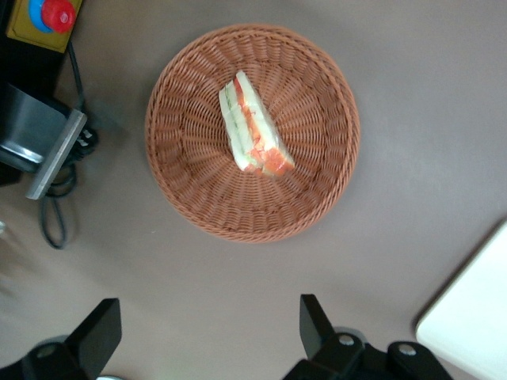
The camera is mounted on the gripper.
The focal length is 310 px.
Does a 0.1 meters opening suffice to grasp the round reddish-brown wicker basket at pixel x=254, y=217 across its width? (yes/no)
no
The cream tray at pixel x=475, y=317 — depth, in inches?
The cream tray at pixel x=475, y=317 sits about 20.0 inches away.
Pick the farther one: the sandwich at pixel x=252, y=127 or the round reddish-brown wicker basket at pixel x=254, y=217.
It's the round reddish-brown wicker basket.
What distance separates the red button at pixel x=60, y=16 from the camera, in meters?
It's about 0.387 meters away.
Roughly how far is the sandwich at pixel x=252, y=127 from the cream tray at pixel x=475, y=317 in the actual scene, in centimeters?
~48.7 centimeters
